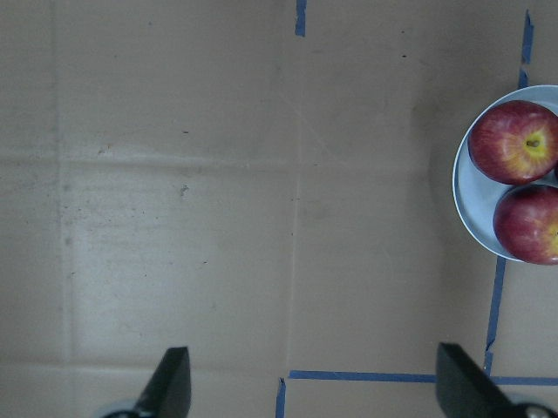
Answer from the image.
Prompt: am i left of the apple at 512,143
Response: yes

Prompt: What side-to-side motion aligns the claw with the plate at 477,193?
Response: 19.4 centimeters right

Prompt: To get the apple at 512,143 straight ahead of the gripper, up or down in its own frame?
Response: up

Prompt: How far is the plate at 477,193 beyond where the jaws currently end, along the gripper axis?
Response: 27.7 centimeters

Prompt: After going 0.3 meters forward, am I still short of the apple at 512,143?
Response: no

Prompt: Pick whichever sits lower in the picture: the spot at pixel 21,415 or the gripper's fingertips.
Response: the spot at pixel 21,415

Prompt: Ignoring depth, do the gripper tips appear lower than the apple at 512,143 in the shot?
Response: yes

